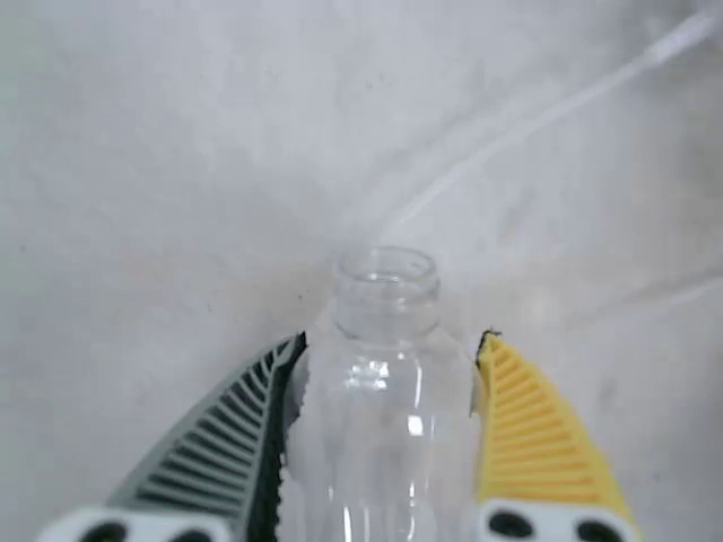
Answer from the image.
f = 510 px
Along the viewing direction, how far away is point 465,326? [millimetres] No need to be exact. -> Roughly 139 millimetres from the viewpoint.
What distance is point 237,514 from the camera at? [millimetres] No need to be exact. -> 76 millimetres, roughly.
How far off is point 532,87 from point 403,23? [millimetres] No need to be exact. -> Roughly 35 millimetres.
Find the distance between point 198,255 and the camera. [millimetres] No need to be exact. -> It's roughly 138 millimetres from the lens.
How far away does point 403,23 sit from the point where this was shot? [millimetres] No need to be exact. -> Maybe 124 millimetres.
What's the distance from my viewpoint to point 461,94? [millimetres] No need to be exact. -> Looks like 126 millimetres.
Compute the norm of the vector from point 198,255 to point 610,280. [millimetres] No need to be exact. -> I'd say 110 millimetres.
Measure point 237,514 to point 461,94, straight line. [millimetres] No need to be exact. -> Approximately 104 millimetres.
